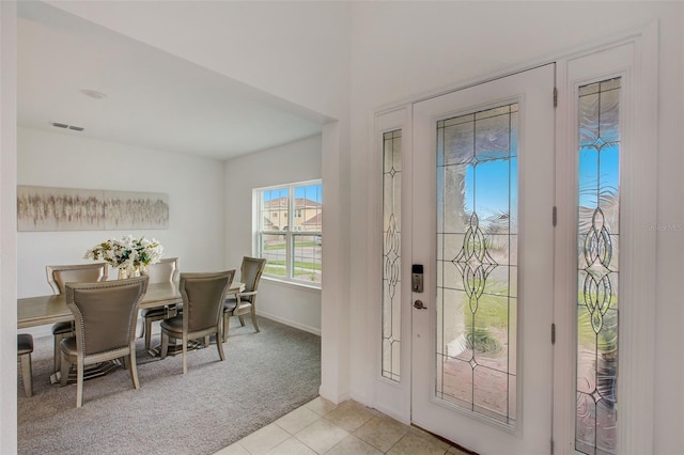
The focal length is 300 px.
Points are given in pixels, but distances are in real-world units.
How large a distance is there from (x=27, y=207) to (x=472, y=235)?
541 centimetres

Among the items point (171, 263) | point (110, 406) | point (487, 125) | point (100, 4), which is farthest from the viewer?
point (171, 263)

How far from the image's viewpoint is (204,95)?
299 cm

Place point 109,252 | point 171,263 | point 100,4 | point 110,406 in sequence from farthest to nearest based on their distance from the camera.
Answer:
point 171,263, point 109,252, point 110,406, point 100,4

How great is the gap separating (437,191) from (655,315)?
4.05 ft

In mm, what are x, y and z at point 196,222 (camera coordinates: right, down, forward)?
(-2664, -88, 5547)

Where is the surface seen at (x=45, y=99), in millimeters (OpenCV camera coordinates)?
(-2963, -1276, 3035)

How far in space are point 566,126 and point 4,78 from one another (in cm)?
254

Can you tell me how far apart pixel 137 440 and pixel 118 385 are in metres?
1.00

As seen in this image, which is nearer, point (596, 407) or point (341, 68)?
point (596, 407)

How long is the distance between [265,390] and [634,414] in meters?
2.50

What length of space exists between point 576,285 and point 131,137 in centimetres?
532

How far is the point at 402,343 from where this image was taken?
227 cm

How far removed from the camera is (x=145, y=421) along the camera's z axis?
2.29m

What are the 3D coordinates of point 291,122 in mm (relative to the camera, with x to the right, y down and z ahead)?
(-620, -1285, 3707)

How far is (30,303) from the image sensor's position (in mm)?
2859

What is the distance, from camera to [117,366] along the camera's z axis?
10.4 feet

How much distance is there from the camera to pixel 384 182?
2.40m

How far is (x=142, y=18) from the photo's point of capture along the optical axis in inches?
59.3

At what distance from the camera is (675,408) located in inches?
53.8

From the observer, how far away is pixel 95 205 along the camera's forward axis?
451cm

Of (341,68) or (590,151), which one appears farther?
(341,68)
